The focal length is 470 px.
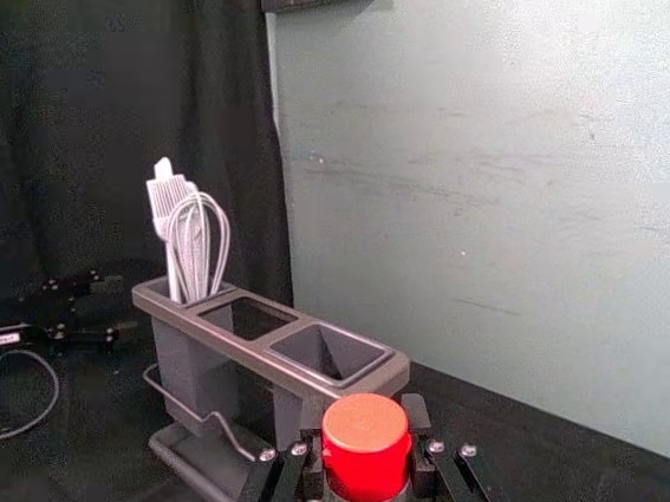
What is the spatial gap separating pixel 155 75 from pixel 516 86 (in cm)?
63.8

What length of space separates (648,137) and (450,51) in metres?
0.307

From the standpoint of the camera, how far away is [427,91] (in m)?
0.767

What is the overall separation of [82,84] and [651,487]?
0.942 m

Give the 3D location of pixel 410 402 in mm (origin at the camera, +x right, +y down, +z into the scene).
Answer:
(25, 50, 155)

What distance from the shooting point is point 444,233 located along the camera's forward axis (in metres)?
0.820

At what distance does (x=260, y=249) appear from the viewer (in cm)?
104.6

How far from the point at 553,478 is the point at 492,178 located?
1.536ft

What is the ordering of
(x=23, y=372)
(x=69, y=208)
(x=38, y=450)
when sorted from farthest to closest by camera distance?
(x=69, y=208)
(x=23, y=372)
(x=38, y=450)

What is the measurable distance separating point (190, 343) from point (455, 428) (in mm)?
267

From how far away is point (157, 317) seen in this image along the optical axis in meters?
0.354

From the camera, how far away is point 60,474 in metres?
0.404

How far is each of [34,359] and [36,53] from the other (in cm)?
50.1

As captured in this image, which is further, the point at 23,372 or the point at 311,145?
the point at 311,145

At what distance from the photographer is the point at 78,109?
802 mm

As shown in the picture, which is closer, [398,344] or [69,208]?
[69,208]

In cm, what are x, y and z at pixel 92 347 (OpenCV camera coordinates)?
(-22.8, 9.1, 43.5)

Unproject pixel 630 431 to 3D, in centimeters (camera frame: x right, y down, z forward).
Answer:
(45.0, 27.6, 71.2)

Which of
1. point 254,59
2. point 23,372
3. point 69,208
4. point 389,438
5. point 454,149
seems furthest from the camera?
point 254,59

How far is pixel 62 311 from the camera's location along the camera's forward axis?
0.446 m

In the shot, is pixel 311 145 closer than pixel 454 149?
No

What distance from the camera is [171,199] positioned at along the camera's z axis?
360 mm

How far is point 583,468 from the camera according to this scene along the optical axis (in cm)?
40.2
